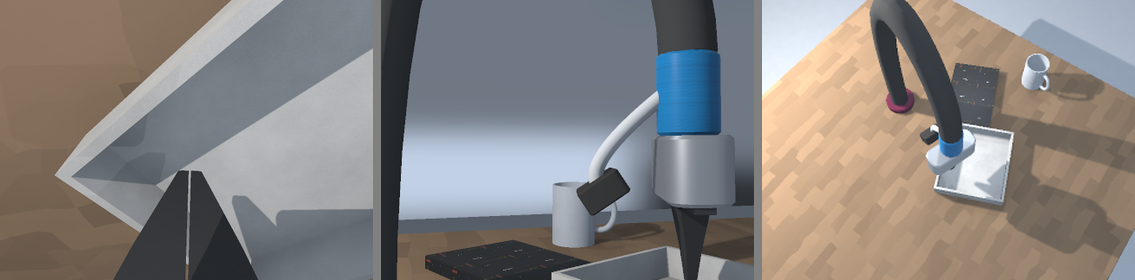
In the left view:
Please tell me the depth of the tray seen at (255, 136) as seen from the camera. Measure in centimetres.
14.8 centimetres.
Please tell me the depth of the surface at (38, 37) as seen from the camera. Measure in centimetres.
12.6 centimetres.
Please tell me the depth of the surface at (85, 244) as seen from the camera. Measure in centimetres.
23.7 centimetres.
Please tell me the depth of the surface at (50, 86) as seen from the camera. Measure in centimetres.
14.1 centimetres.
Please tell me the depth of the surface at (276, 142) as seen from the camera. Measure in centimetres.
14.9 centimetres.
